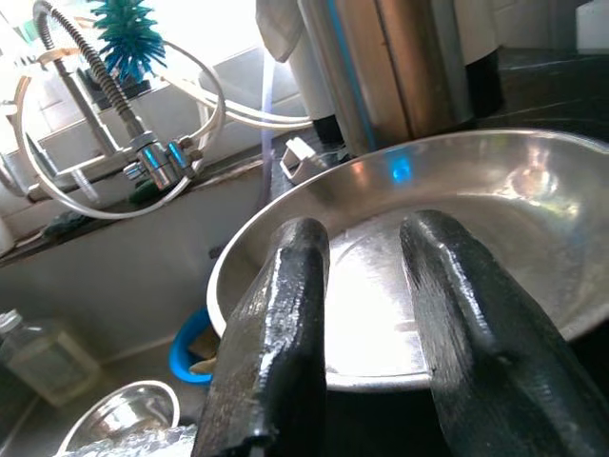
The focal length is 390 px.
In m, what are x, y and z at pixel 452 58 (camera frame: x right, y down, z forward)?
(0.109, -0.121, 0.276)

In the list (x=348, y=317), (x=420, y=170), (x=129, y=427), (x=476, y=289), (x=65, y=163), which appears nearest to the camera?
(x=476, y=289)

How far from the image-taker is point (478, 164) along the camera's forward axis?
8.38 inches

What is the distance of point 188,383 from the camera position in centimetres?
46.0

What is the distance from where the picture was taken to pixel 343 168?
251 millimetres

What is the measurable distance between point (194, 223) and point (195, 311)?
15.5 centimetres

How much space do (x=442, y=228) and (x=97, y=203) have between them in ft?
1.792

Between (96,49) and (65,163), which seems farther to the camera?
(65,163)

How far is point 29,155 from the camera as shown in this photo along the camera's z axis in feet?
1.623

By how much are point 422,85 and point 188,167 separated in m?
0.216

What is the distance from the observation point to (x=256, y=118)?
469mm

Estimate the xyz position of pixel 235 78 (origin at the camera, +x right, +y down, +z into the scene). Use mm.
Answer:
(-91, -194, 506)

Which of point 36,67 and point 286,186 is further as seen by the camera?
point 36,67

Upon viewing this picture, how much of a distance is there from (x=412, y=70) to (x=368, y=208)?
11.4 centimetres

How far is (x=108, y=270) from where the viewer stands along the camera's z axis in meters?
0.559

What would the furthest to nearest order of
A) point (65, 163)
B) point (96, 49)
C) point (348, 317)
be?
point (65, 163)
point (96, 49)
point (348, 317)

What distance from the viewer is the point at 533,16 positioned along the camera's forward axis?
18.93 inches

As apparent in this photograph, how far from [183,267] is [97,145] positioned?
21.1 cm

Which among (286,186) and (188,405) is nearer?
(286,186)

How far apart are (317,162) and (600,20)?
34.2 centimetres

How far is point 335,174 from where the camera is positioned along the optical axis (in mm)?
252

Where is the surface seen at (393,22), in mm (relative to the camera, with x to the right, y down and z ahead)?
(63, -141, 263)

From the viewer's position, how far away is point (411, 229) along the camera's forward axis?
0.092m
